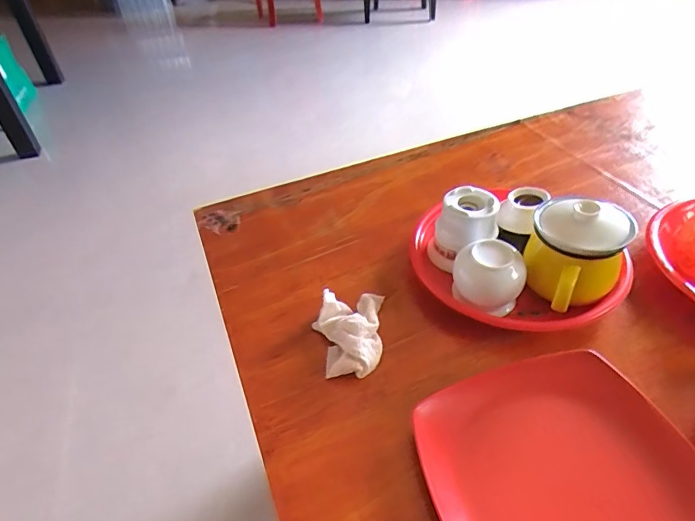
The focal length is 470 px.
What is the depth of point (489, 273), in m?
0.479
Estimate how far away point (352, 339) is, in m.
0.479
